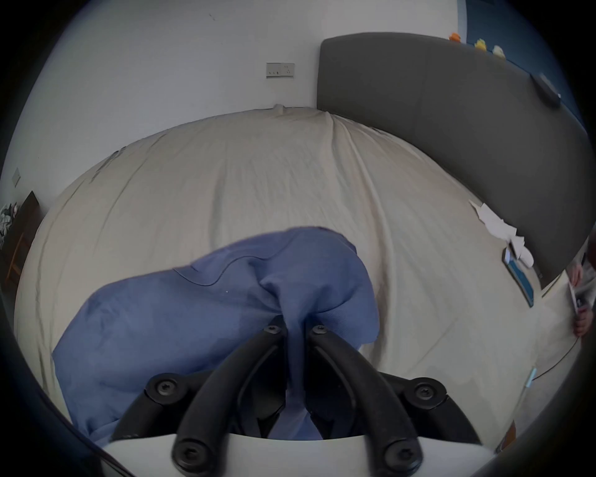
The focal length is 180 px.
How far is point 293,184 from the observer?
0.300 m

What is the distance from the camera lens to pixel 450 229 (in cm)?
25.4

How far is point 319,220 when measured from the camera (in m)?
0.245

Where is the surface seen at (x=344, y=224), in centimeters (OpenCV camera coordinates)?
(6.5, -2.2, 24.3)

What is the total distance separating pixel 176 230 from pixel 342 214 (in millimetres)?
250

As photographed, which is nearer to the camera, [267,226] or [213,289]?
[213,289]

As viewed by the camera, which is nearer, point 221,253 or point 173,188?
point 221,253

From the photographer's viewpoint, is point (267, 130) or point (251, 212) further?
point (267, 130)

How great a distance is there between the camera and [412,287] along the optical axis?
0.182 meters

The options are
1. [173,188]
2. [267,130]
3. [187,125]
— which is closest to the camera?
[173,188]

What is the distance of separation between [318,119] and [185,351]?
86.7cm

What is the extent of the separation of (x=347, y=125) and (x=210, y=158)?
57.6cm

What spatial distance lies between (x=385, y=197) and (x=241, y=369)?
0.328 m

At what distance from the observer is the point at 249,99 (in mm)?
792

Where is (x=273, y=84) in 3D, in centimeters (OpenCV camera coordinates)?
(-14.8, -91.4, 77.3)

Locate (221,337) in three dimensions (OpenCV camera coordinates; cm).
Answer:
(-6.1, 7.8, 11.8)

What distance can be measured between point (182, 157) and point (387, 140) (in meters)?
0.700

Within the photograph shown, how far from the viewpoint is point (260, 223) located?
0.778 ft

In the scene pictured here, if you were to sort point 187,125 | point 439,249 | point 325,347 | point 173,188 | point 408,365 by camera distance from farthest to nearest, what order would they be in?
1. point 187,125
2. point 173,188
3. point 439,249
4. point 408,365
5. point 325,347

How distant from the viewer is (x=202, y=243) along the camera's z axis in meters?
0.209

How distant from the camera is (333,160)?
1.236 feet

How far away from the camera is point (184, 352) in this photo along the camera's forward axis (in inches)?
4.30

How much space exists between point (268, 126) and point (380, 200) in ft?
1.647
